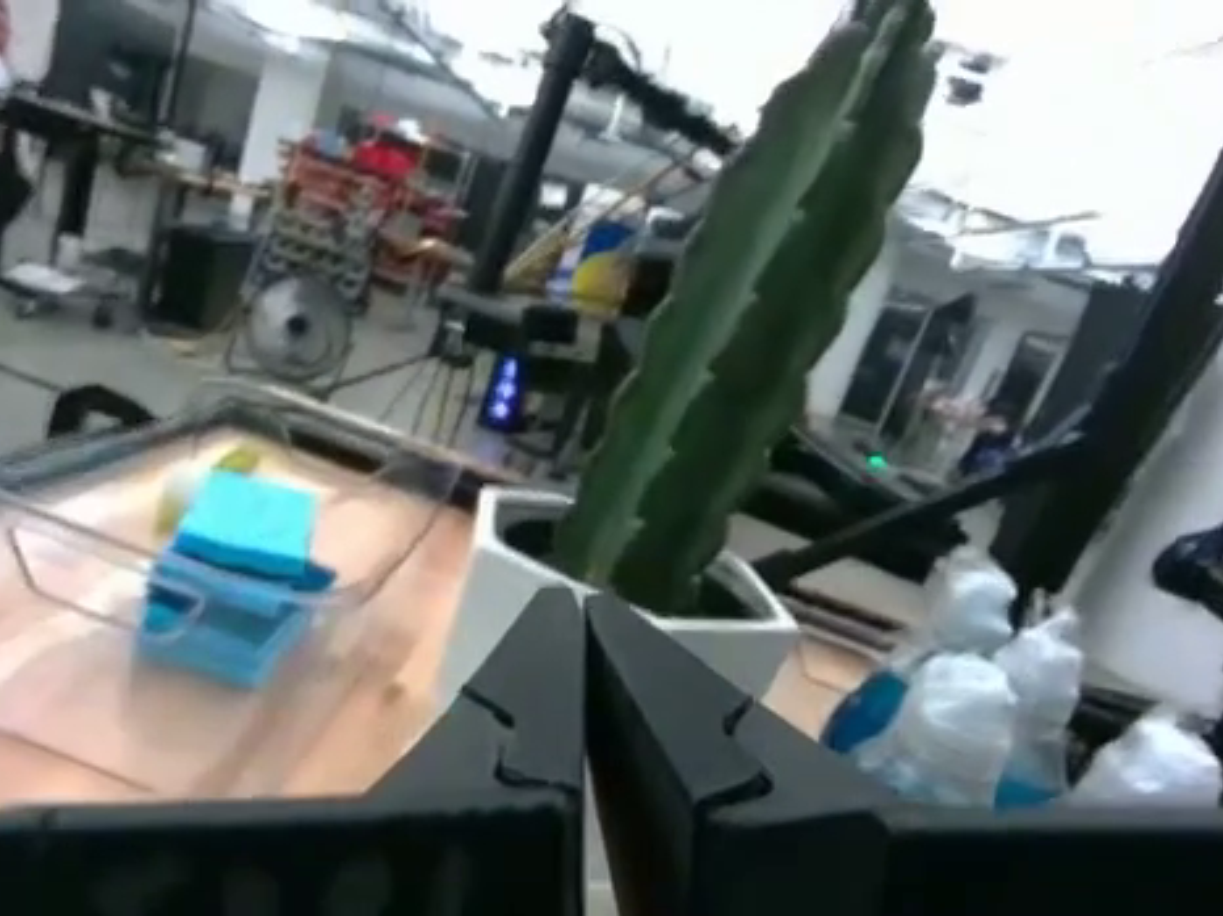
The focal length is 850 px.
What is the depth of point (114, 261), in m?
3.36
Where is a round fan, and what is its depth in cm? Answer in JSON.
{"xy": [297, 326], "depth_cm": 320.1}
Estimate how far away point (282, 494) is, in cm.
49.1
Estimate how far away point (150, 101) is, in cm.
317.4
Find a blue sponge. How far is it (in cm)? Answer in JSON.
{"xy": [250, 520], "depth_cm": 44.6}
